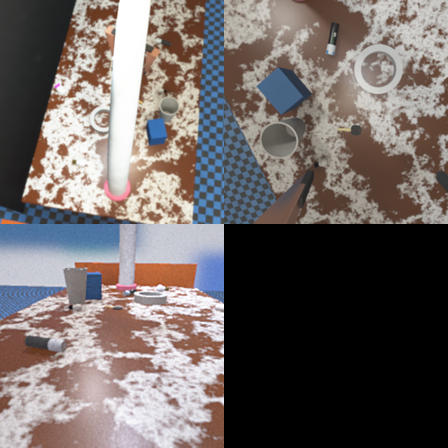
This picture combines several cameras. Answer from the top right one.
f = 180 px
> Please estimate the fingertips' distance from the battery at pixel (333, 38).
Approximately 316mm.
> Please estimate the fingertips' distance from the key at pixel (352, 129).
Approximately 280mm.
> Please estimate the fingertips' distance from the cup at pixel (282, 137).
Approximately 304mm.
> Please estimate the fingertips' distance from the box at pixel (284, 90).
Approximately 252mm.
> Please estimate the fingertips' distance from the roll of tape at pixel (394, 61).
Approximately 294mm.
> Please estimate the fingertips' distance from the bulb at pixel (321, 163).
Approximately 298mm.
